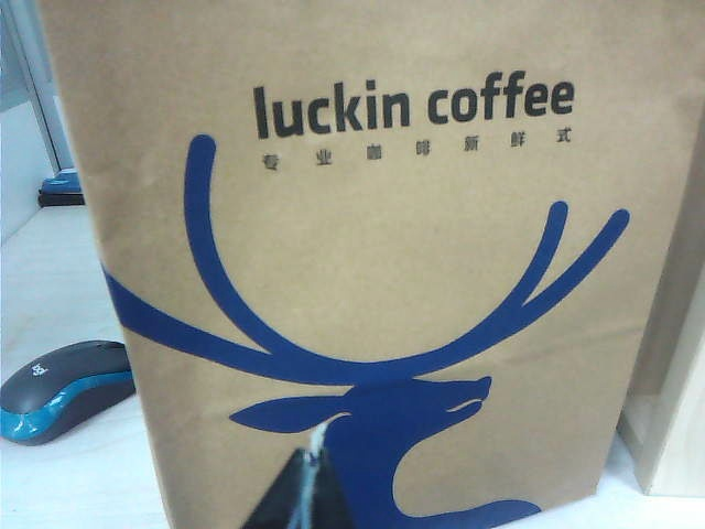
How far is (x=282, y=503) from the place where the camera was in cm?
8.1

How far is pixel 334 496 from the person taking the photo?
83mm

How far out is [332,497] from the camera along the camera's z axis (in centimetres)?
8.2

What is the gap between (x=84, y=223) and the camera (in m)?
0.559

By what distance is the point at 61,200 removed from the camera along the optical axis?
2.015ft

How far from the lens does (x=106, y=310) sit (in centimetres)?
40.2
